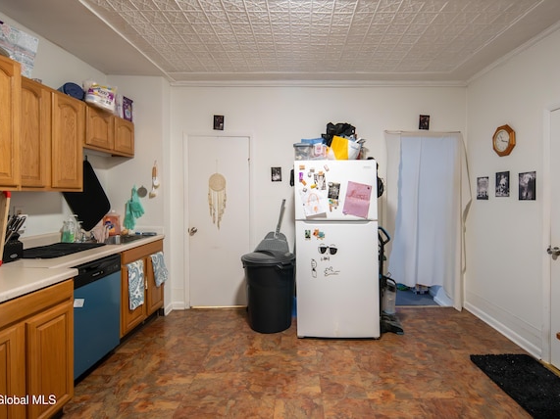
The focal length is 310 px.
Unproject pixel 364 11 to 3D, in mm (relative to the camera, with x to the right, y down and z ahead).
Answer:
(600, -1420, 2216)

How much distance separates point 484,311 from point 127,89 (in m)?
4.51

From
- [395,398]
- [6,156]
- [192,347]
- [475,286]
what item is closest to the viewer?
[6,156]

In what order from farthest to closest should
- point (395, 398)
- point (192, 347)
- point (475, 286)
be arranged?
point (475, 286)
point (192, 347)
point (395, 398)

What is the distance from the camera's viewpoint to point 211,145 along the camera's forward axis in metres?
3.54

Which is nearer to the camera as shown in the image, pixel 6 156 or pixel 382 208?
pixel 6 156

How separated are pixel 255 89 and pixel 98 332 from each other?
2.85 metres

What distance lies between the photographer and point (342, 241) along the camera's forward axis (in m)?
2.83

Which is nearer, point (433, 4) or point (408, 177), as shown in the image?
point (433, 4)

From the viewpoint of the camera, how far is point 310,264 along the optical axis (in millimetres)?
2857

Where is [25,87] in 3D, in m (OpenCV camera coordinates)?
(-1.67, -0.80, 1.95)

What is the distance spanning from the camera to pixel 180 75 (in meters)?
3.34

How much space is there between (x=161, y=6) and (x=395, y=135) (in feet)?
8.76

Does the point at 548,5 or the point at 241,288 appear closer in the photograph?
the point at 548,5

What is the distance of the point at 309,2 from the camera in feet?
6.90

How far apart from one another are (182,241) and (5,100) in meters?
2.16

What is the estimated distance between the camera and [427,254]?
374 cm

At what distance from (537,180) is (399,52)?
1601mm

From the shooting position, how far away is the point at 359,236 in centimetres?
283

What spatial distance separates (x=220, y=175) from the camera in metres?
3.55

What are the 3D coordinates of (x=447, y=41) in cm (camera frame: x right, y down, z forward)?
(143, -144, 268)

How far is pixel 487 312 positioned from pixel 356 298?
1.53m

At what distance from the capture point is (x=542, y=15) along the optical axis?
229 centimetres
